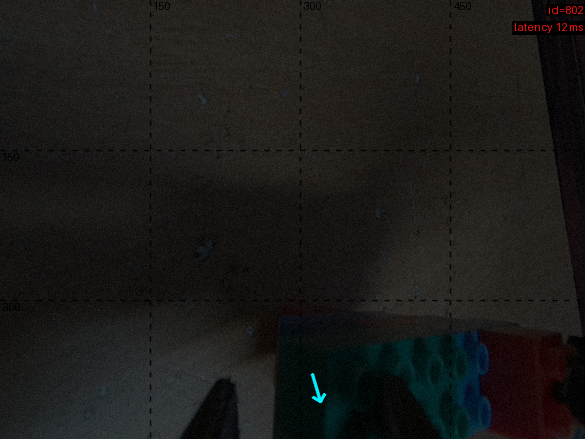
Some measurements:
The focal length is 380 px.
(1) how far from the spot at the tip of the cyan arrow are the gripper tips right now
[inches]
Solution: 0.6 inches
